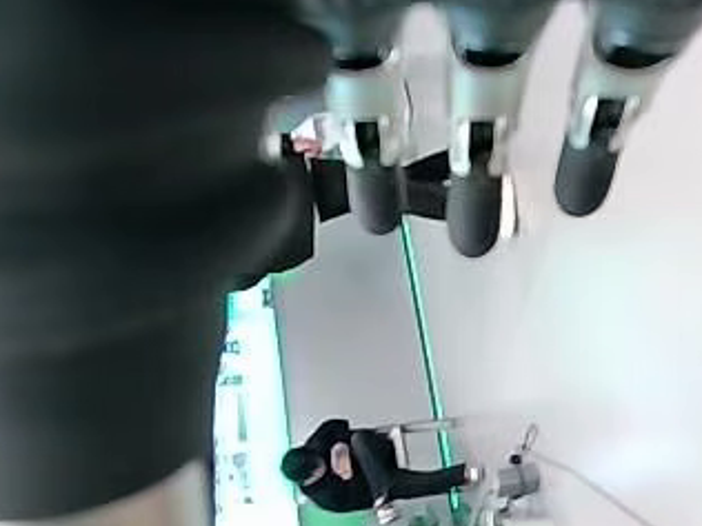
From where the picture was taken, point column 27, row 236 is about 2.7in away.
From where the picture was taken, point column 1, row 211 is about 2.7in away.
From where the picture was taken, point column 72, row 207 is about 2.7in away.
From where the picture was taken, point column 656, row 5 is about 4.5in away.
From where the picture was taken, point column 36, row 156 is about 2.6in away.
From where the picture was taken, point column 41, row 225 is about 2.7in away.
